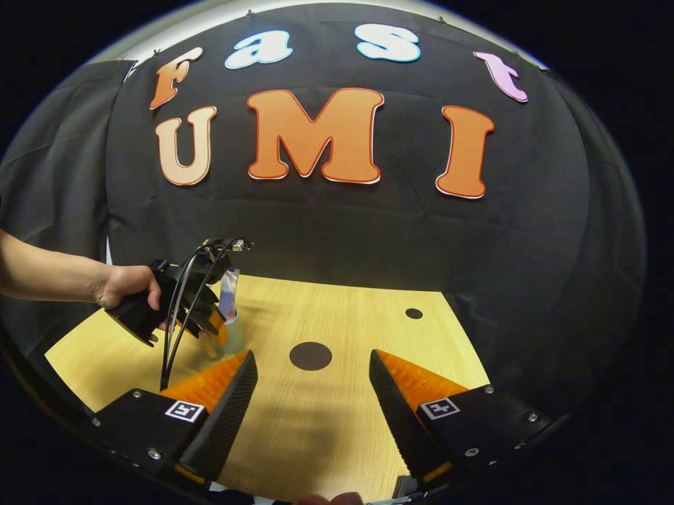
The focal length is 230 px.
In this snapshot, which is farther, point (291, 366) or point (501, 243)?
point (501, 243)

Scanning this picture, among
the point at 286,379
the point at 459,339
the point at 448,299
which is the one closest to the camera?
the point at 286,379

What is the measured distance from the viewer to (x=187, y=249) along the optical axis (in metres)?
0.722

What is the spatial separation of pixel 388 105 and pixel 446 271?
590 millimetres

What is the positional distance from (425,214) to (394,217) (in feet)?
0.304

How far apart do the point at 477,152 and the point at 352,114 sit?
1.221 ft

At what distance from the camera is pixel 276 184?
599 millimetres

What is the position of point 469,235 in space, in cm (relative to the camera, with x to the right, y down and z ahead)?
(41.3, -6.2, 61.2)

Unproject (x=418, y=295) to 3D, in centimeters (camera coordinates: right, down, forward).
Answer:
(27.0, 15.6, 69.1)

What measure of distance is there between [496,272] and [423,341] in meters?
0.437

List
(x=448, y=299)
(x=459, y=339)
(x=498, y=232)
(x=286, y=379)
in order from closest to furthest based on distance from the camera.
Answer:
(x=286, y=379)
(x=459, y=339)
(x=498, y=232)
(x=448, y=299)

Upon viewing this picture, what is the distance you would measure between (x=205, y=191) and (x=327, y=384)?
70.4 cm

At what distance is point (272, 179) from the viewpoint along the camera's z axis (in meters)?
0.593

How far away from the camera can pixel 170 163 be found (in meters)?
0.560

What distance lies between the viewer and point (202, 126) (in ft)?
1.668

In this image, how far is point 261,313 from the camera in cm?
51.4

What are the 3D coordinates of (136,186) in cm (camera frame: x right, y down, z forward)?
(-74.8, -29.8, 56.5)

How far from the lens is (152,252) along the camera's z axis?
0.689m

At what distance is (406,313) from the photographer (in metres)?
0.586

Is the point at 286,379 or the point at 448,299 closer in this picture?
the point at 286,379

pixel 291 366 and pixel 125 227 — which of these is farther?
pixel 125 227

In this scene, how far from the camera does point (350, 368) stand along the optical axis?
0.375 metres

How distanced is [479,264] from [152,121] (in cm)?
129.3
